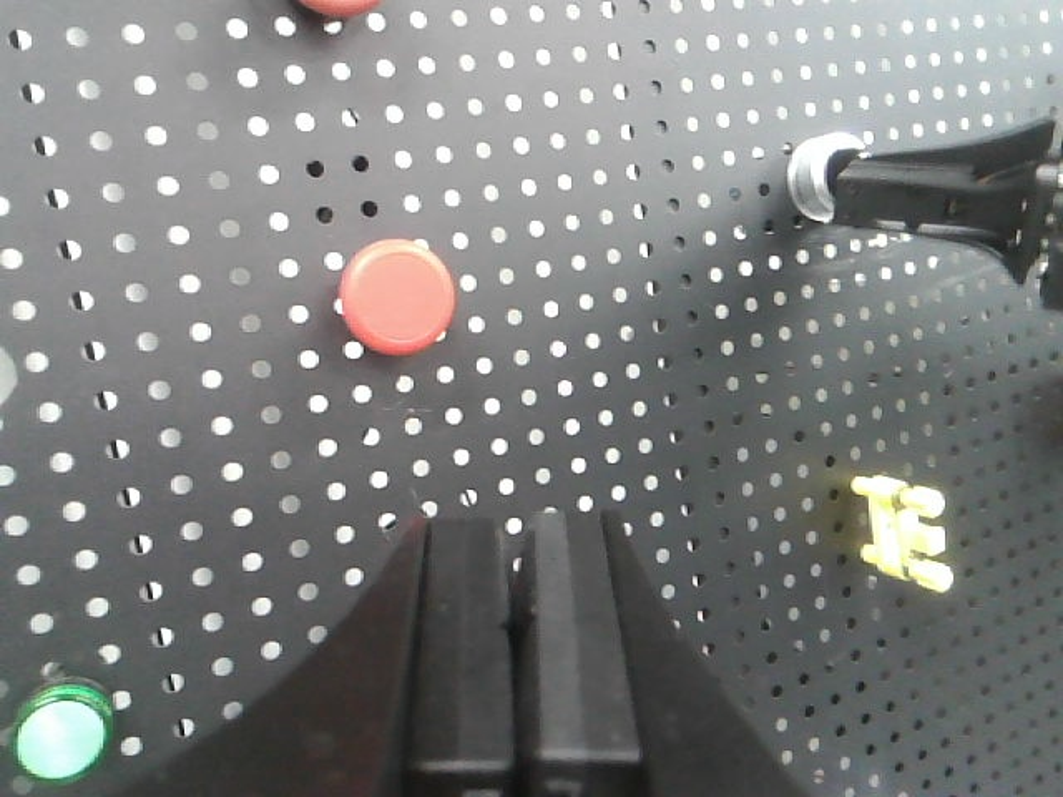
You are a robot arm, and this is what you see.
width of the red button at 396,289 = 4 cm.
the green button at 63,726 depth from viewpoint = 25 cm.
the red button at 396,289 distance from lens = 28 cm.
